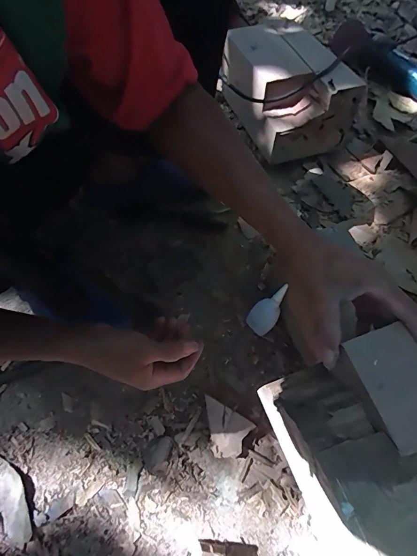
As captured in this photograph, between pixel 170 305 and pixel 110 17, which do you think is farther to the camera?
pixel 170 305

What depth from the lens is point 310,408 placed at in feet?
1.006

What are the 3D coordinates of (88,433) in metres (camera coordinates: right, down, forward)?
(-0.181, 0.236, 0.513)

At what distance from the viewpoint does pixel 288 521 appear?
0.476 m

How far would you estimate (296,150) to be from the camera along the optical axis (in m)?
0.682

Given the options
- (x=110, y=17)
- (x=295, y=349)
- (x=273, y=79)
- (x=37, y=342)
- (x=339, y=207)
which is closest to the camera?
(x=110, y=17)

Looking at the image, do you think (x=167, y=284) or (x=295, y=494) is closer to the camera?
(x=295, y=494)

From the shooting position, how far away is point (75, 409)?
1.726 ft

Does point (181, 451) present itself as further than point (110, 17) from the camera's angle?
Yes

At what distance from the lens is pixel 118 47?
0.283m

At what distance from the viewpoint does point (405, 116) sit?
2.598ft

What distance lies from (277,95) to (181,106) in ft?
1.103

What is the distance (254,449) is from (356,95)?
0.637 meters

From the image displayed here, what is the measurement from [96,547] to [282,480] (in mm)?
271

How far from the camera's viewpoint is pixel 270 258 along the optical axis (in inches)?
24.40

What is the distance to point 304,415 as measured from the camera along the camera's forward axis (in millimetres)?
304

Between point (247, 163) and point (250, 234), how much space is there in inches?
11.62

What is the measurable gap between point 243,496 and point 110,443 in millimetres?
209

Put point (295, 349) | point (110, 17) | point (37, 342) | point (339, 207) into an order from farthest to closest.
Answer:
point (339, 207)
point (295, 349)
point (37, 342)
point (110, 17)

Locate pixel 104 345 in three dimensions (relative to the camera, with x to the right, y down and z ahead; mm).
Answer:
(-111, 72, 364)

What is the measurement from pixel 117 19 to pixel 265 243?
436 mm

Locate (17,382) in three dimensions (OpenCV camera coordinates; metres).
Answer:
(-0.306, 0.166, 0.541)

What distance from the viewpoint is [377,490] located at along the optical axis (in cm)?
24.9
